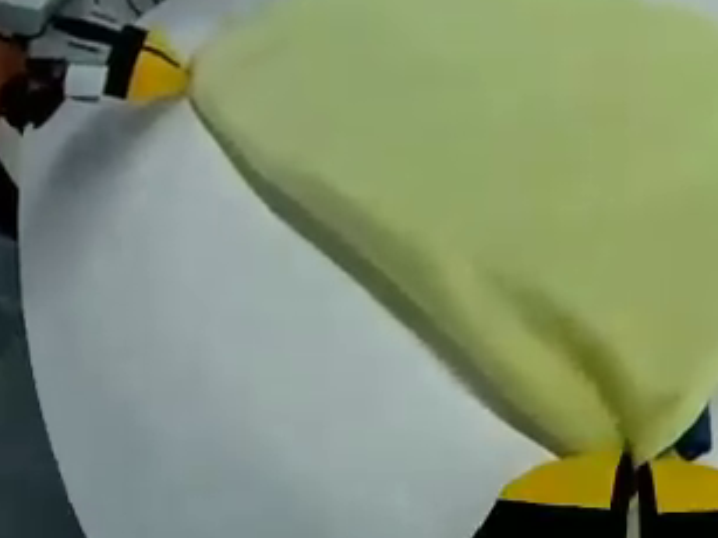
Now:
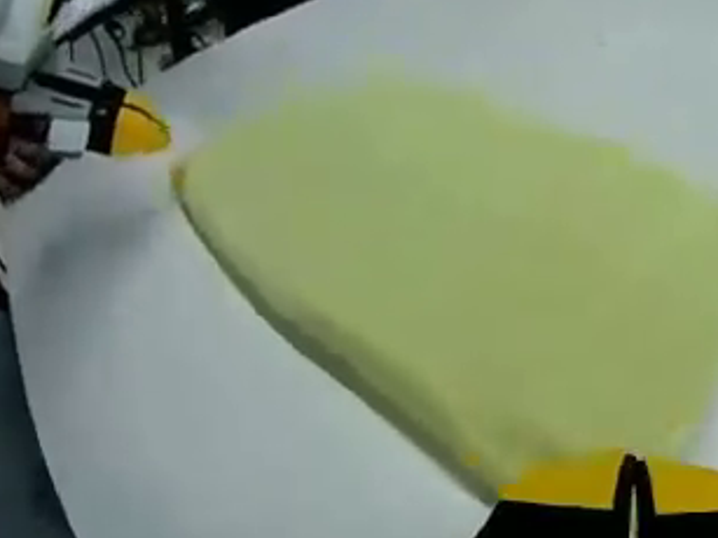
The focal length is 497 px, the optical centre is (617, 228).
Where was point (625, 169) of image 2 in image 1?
[686, 38]
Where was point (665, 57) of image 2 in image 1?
out of view
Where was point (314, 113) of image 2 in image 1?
out of view
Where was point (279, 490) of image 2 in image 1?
[265, 398]
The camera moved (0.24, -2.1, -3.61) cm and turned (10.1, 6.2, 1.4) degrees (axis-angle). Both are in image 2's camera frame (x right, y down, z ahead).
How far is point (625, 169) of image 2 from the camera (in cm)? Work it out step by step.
Same point in image 1: (686, 38)
Lens distortion: too large to triangulate
Depth ≈ 31.3 cm
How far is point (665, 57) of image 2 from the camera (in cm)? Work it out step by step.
Same point in image 1: out of view, so can't triangulate
Depth ≈ 48.5 cm
